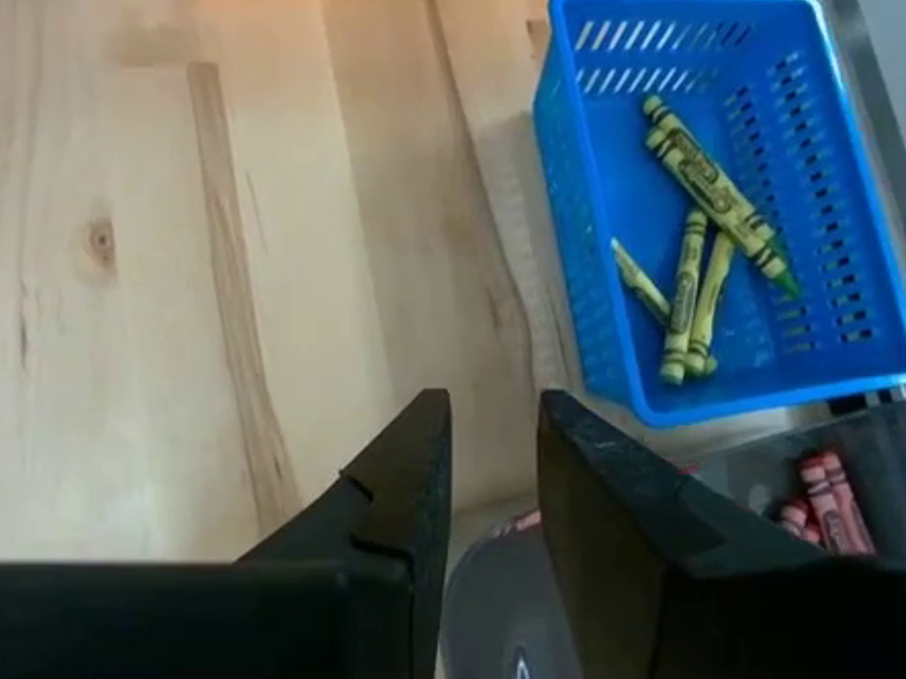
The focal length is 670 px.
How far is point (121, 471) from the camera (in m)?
0.22
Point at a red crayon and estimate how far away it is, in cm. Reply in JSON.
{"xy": [831, 463], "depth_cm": 26.5}
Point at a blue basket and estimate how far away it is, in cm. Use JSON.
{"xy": [718, 50], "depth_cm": 27.0}
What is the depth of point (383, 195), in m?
0.26
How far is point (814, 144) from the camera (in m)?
0.26
